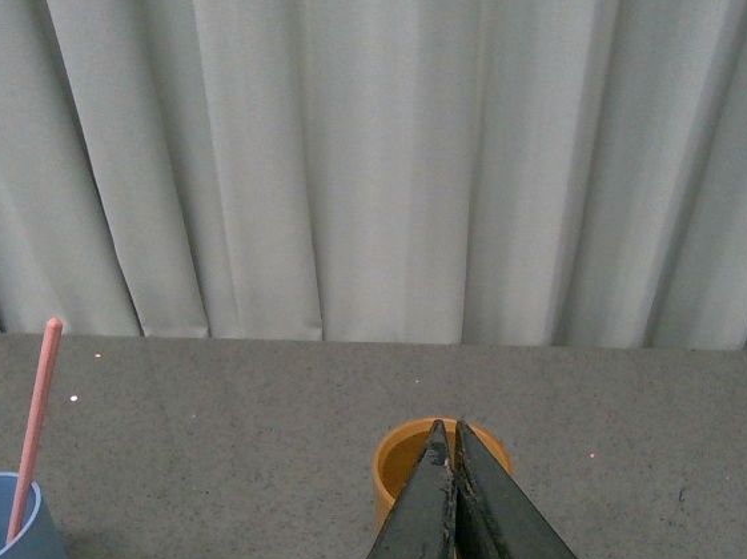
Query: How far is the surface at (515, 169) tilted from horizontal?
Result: Approx. 90°
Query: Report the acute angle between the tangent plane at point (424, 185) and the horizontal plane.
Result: Approx. 89°
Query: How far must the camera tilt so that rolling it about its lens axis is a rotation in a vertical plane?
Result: Approx. 28°
